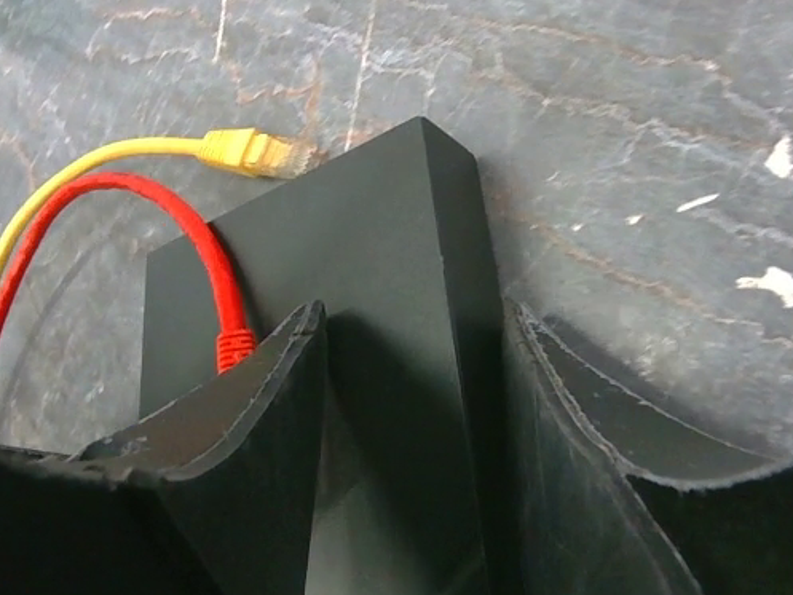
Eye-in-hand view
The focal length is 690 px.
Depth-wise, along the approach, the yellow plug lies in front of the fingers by 74mm.
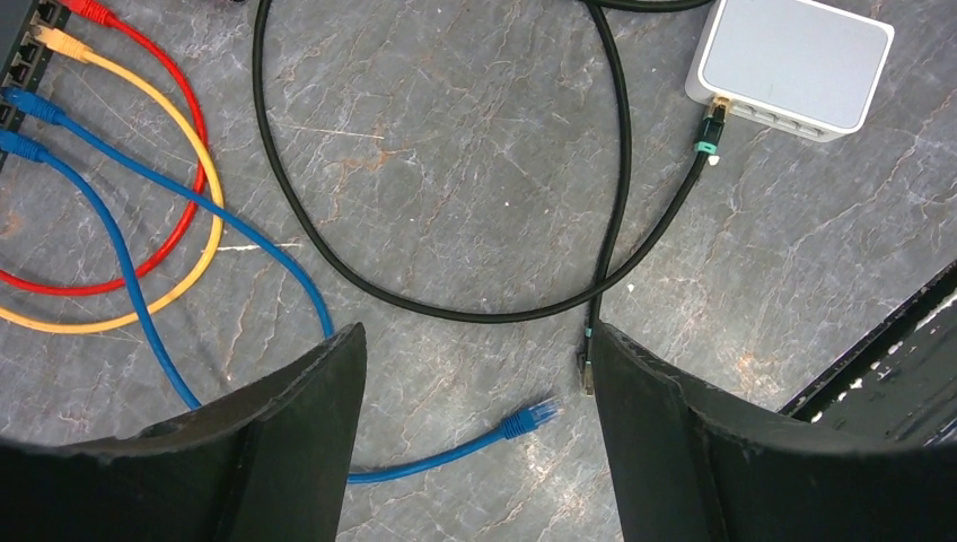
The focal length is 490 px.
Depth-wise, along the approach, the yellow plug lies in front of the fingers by 233mm.
